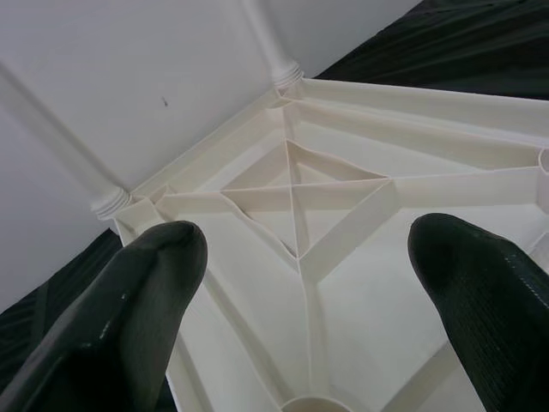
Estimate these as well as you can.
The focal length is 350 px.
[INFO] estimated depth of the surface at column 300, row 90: 53.4 centimetres.
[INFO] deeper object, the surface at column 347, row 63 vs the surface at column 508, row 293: The surface at column 347, row 63.
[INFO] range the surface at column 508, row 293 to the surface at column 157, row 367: 7.0 centimetres.
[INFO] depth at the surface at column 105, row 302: 6.1 centimetres.
